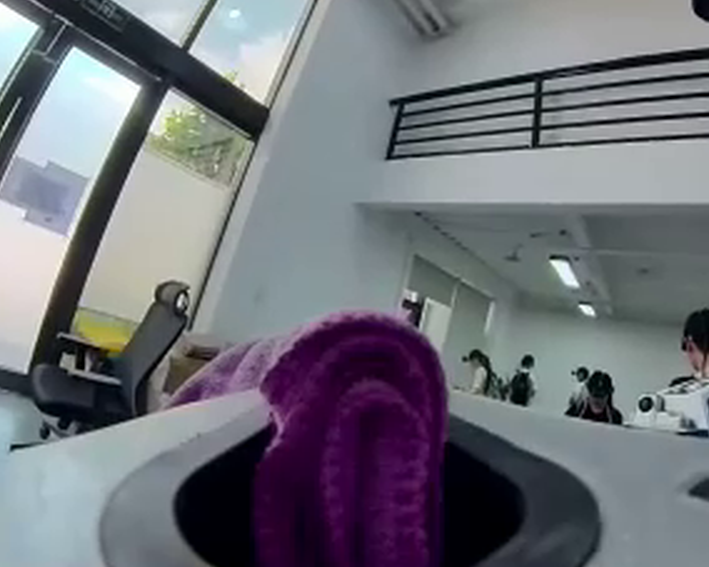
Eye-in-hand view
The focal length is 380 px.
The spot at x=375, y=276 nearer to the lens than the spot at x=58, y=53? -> nope
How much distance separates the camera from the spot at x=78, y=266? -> roughly 2.31m
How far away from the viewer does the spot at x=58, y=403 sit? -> roughly 1.48m
